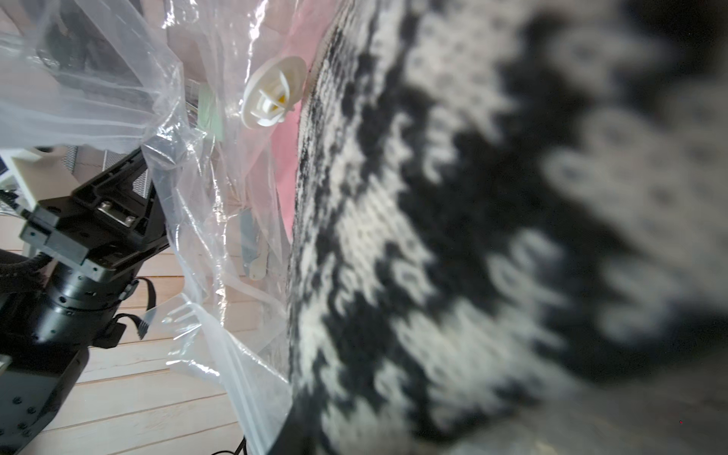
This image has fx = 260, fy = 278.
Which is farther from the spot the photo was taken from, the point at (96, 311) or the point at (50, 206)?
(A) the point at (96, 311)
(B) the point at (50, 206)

A

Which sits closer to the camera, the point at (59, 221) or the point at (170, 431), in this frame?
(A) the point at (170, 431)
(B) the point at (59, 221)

B

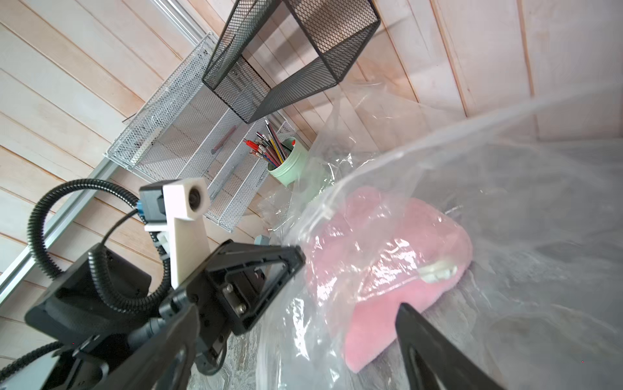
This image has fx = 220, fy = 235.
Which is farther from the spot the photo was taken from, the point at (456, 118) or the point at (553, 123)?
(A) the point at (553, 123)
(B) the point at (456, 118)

B

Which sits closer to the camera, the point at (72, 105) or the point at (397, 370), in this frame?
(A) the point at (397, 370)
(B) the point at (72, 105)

A

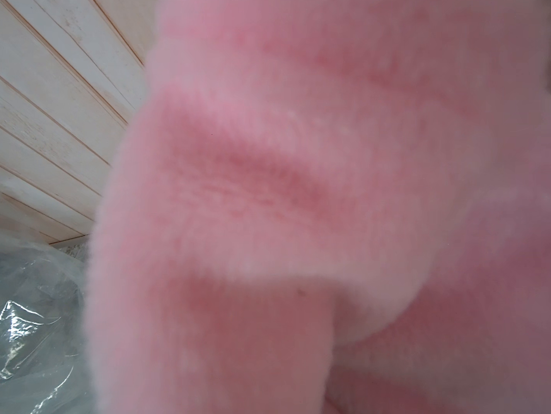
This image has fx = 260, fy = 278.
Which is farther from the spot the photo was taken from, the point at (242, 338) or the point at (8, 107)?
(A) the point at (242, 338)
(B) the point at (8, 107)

B

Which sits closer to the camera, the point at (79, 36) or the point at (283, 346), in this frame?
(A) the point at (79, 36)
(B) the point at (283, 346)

B

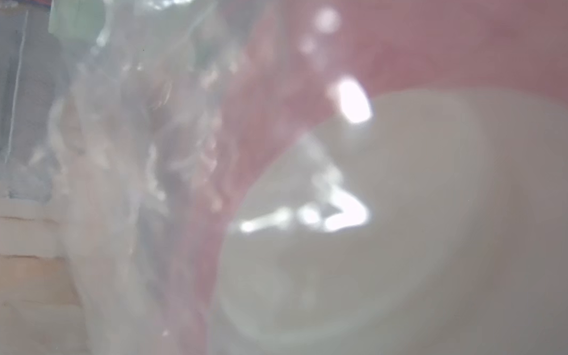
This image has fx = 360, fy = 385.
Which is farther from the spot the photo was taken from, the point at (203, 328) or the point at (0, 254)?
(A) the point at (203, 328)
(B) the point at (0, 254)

B

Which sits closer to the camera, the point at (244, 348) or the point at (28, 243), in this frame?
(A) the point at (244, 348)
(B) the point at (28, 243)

A

